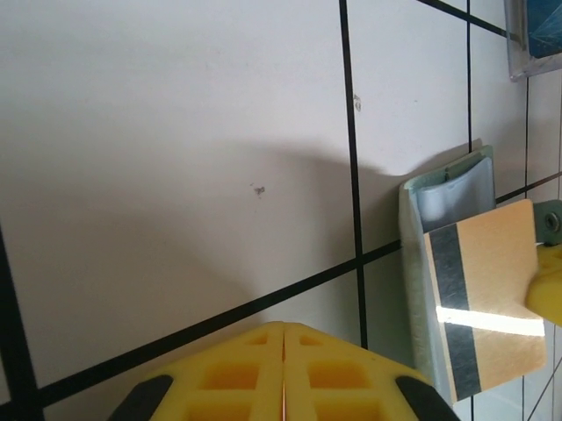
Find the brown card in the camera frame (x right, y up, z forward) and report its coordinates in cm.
(9.1, -3.7, 14.7)
